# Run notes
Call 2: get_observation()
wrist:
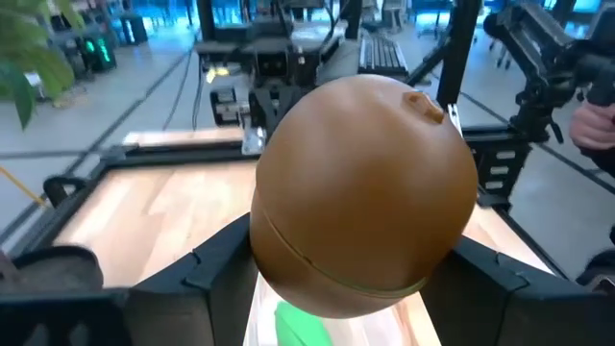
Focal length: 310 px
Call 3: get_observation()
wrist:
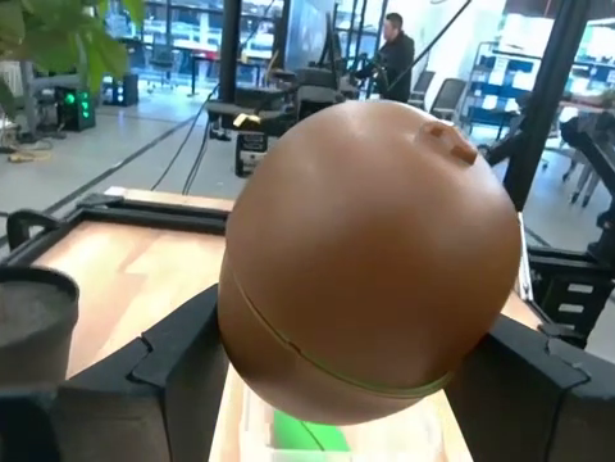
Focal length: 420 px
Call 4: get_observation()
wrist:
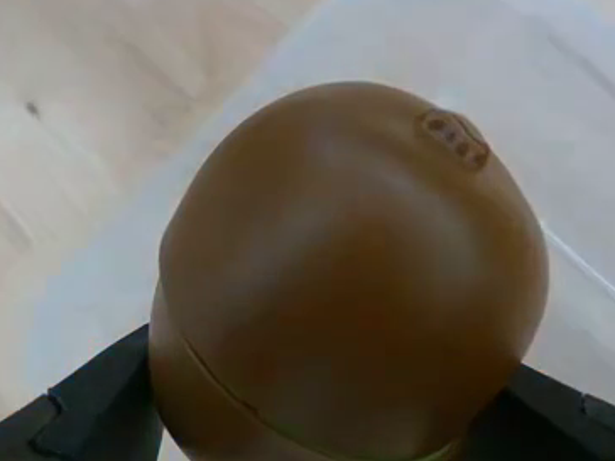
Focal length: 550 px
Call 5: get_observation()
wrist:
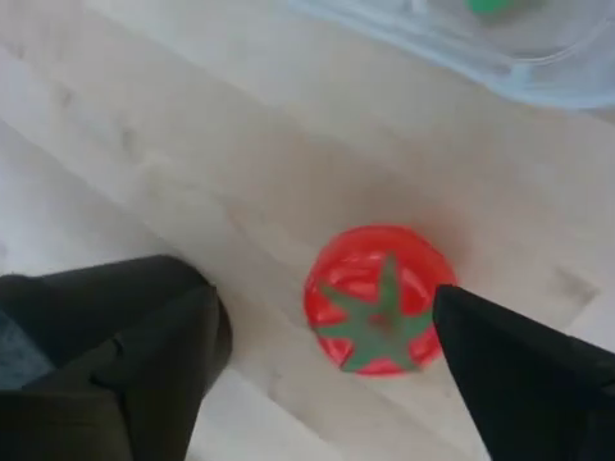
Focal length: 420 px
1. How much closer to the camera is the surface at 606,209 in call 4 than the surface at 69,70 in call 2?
51 mm
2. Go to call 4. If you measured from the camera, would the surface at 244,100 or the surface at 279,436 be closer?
the surface at 279,436
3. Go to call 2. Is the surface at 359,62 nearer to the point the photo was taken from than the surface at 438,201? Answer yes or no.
no
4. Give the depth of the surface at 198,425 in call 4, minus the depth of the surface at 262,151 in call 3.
-439 mm
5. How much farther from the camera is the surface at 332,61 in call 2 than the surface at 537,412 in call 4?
1074 mm
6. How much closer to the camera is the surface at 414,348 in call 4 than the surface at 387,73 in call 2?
893 mm
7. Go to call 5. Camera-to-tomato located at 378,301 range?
134 mm
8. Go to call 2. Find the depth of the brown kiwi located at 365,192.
65 mm
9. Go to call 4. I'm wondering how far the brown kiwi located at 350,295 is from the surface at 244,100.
156 mm
